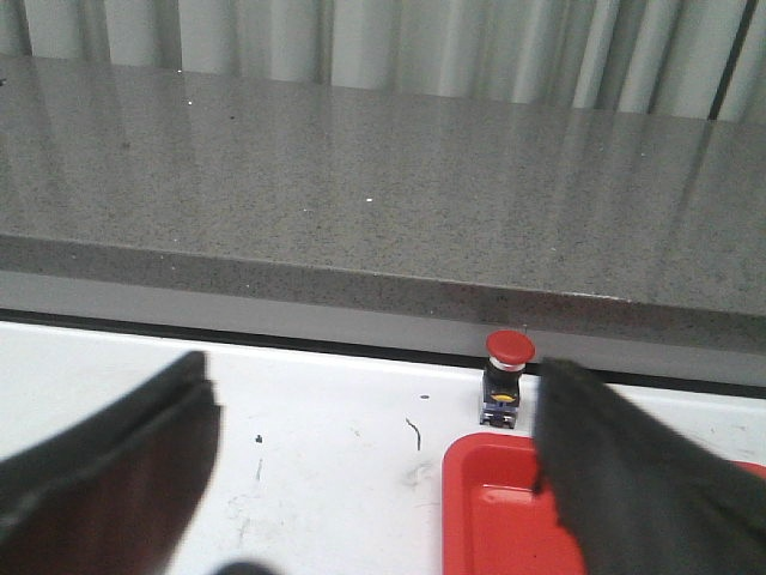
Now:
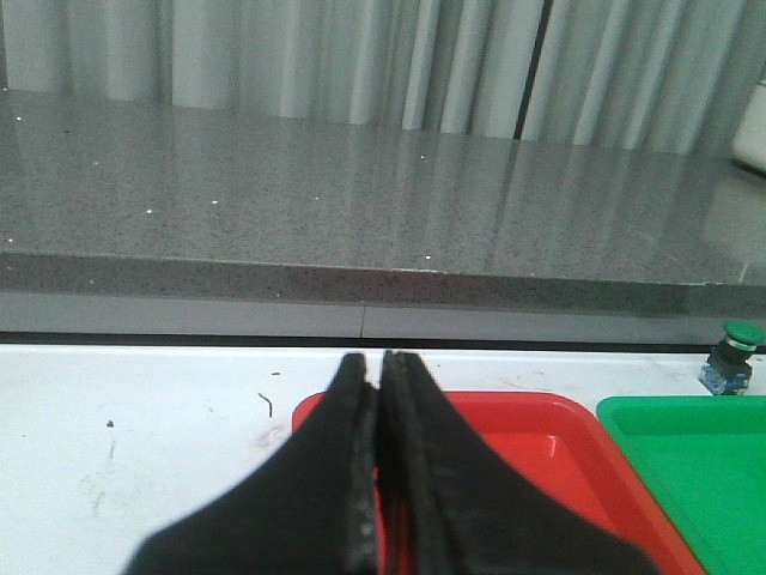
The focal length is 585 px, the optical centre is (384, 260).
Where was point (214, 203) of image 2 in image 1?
[369, 201]
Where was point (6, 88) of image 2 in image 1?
[180, 69]
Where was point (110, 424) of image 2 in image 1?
[259, 439]
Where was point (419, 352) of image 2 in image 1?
hidden
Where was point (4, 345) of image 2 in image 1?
[167, 340]
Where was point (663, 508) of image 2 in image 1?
out of view
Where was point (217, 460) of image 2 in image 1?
[362, 497]
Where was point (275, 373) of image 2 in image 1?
[425, 396]
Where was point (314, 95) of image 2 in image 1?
[475, 72]
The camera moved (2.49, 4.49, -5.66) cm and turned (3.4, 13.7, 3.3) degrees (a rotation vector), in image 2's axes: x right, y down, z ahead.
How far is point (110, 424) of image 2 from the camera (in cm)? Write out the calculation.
Same point in image 1: (259, 439)
Lens distortion: small
With the camera's turn undone = (259, 439) rotated by (-3.4, -13.7, -3.3) degrees = (110, 507)
Parallax in y = 507 - 424 = 83 px
Pixels from centre = 507 - 260 = 247 px
Depth = (focal length · move down - pixels from centre · move ahead) / parallax = (585 · 4.49 - 247 · (-5.66)) / 83 = (2626.65 - (-1398.02)) / 83 = 4024.67 / 83 = 48.5 cm
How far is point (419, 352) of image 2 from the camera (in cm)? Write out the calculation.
Same point in image 1: hidden, so can't triangulate
Estimated depth ≈ 63.9 cm
